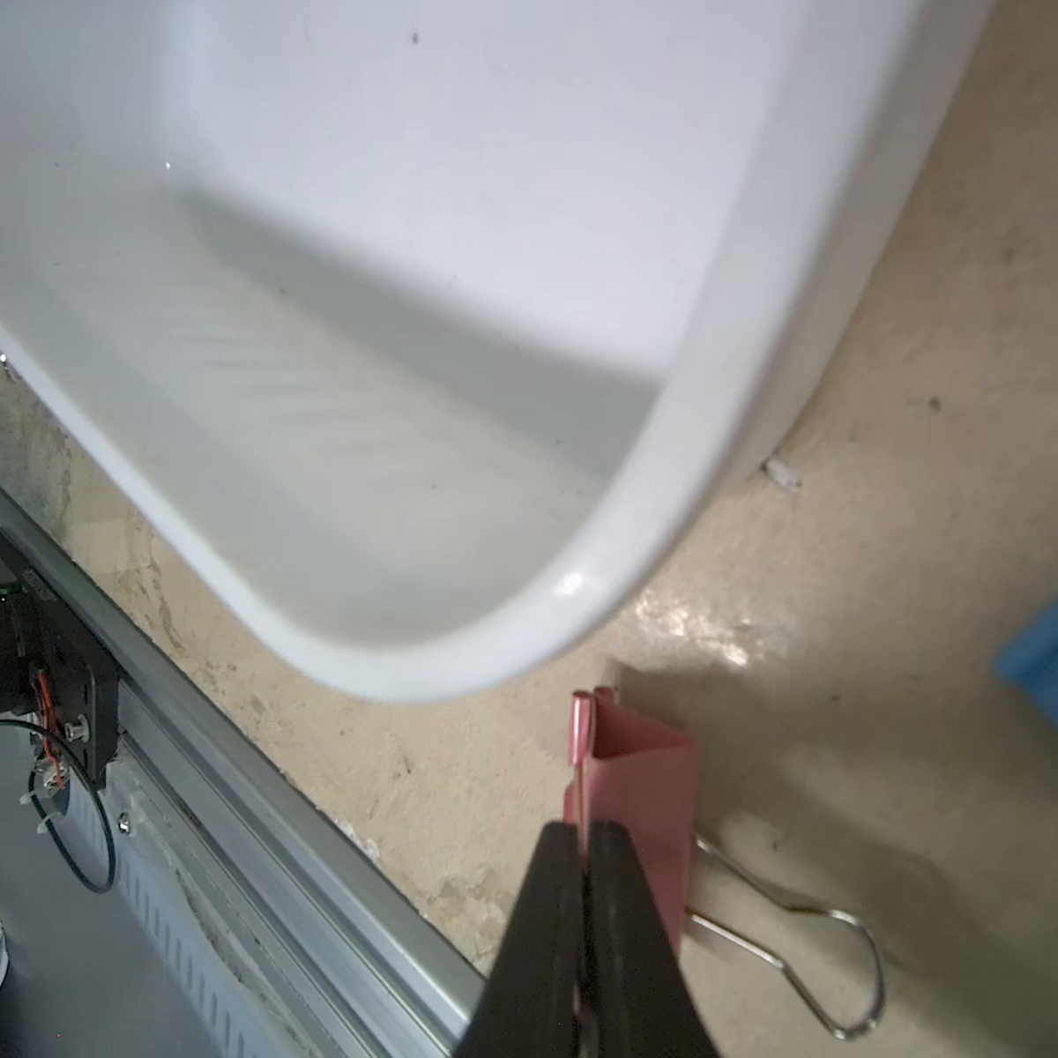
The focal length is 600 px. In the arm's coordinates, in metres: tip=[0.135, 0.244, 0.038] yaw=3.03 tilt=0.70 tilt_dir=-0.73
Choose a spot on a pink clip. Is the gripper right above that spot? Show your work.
Pink clip: pixel (639, 778)
Spot straight below the gripper: (667, 784)
Error right in the picture ≈ 0.005 m, after correcting for the viewing angle (in raw pixels, the point is left of the landing spot)
Error up in the picture ≈ 0.011 m
Picture right, in the arm's axes = (cos(yaw), sin(yaw)) = (cos(3.03), sin(3.03)) = (-0.994, 0.111)
Picture up, in the arm's axes = (-sin(yaw), cos(yaw)) = (-0.111, -0.994)
Move = error right · picture right + error up · picture up = 0.005 · (-0.994, 0.111) + 0.011 · (-0.111, -0.994) = (-0.006, -0.010) m
New position = tip + move = (0.135, 0.244) + (-0.006, -0.010) = (0.129, 0.234) m
Length of the move = √((-0.006)² + (-0.010)²) = 0.012 m
Lined up (within 0.02 m)? 0.012 < 0.02, so yes
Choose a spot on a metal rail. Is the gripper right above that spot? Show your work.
Metal rail: pixel (230, 748)
Spot straight below the gripper: (667, 784)
Error right in the picture ≈ -0.191 m
Error up in the picture ≈ -0.045 m, after correcting for the viewing angle (in raw pixels, the point is above the landing spot)
Picture right, in the arm's axes = (cos(yaw), sin(yaw)) = (cos(3.03), sin(3.03)) = (-0.994, 0.111)
Picture up, in the arm's axes = (-sin(yaw), cos(yaw)) = (-0.111, -0.994)
Move = error right · picture right + error up · picture up = -0.191 · (-0.994, 0.111) + (-0.045) · (-0.111, -0.994) = (0.195, 0.024) m
New position = tip + move = (0.135, 0.244) + (0.195, 0.024) = (0.330, 0.268) m
Length of the move = √(0.195² + 0.024²) = 0.196 m
Lined up (within 0.02 m)? 0.196 ≥ 0.02, so no
